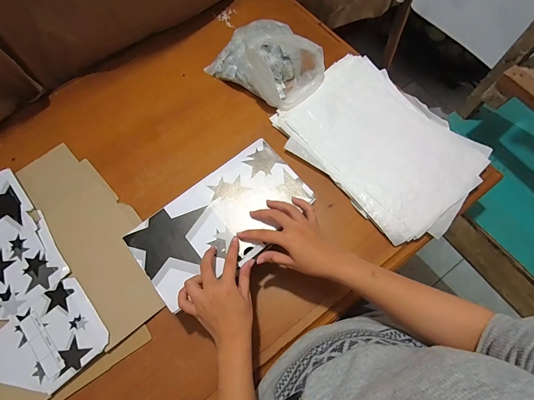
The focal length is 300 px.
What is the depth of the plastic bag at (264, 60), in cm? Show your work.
Edge pixels: (229, 40), (319, 86)
True span ≈ 21.5 cm
Span in the image = √((319 − 229)² + (86 − 40)²) = 101 px
Depth = focal length × true span ÷ span in the image = 300 × 21.5 ÷ 101 = 63.9 cm
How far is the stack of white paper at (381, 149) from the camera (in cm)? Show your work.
Edge pixels: (319, 86), (459, 211)
True span ≈ 37.6 cm
Span in the image = √((459 − 319)² + (211 − 86)²) = 188 px
Depth = focal length × true span ÷ span in the image = 300 × 37.6 ÷ 188 = 60.0 cm
